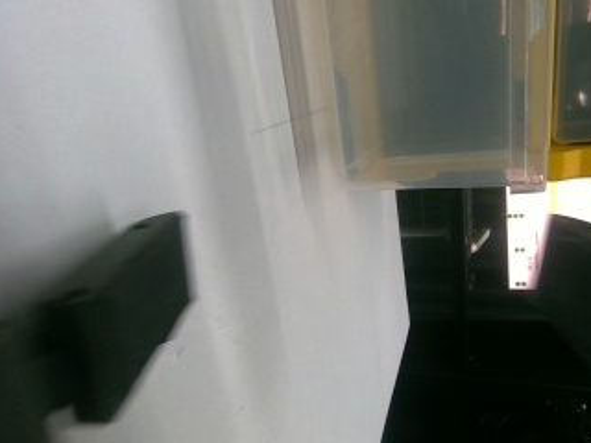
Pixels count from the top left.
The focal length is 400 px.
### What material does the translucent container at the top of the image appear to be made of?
Clear plastic

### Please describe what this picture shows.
A tilted view shows a pale, flat surface with a translucent container at the top, dark gripper fingers at the left and right edges, and a dark area in the lower right.

### camera to the spot at (427, 91) distance pls
Give it in cm. Leave out the unit.
23.0

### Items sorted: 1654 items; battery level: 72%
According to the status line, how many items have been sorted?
A total of 1654 items have been sorted.

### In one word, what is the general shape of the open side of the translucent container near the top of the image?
Rectangular

### The surface at (181, 274) from the spot at (427, 91), distance? Give it in cm. Leave out the unit.
19.6

